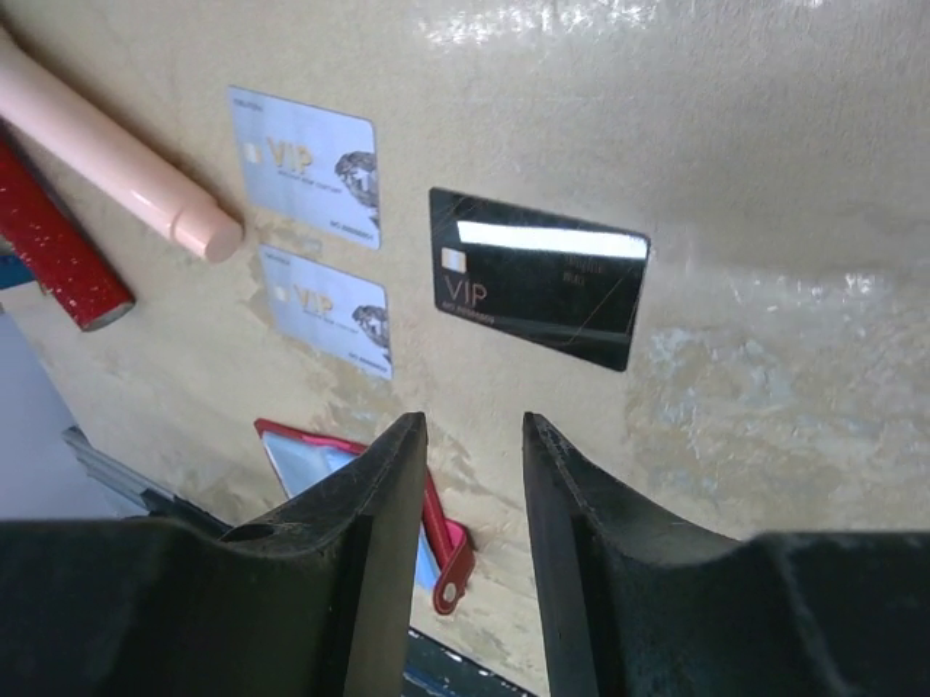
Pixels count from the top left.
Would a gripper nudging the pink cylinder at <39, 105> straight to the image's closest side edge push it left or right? left
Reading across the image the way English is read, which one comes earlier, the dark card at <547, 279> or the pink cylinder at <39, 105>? the pink cylinder
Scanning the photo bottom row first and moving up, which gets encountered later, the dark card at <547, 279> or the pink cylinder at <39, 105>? the pink cylinder
